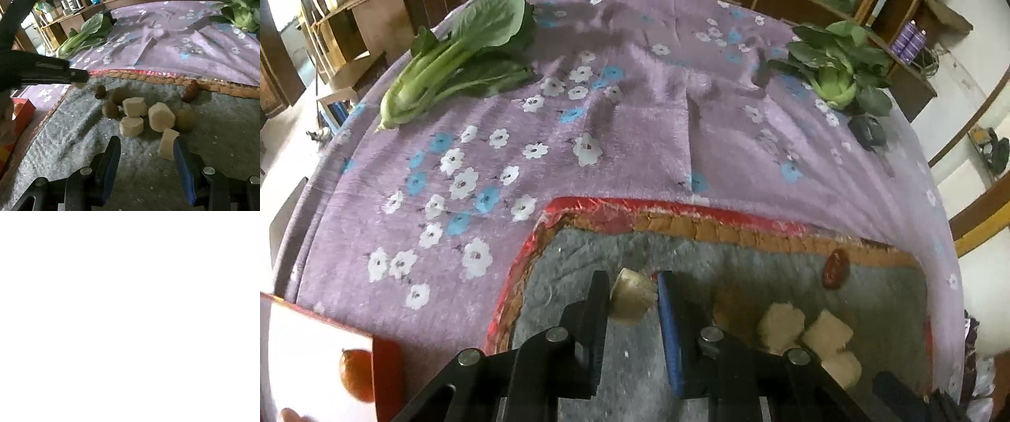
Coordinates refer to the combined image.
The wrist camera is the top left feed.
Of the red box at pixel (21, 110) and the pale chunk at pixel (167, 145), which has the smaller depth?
Looks like the pale chunk.
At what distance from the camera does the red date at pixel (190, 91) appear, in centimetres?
Roughly 18.4cm.
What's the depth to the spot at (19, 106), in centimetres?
Estimated at 27.5cm.
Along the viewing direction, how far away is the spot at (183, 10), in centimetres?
Its depth is about 43.7cm.
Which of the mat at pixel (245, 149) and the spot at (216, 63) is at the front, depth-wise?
Closer: the mat at pixel (245, 149)
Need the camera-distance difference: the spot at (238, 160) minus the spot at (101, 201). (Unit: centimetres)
That's about 5.6cm.
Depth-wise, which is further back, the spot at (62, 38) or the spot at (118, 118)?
The farther one is the spot at (62, 38).
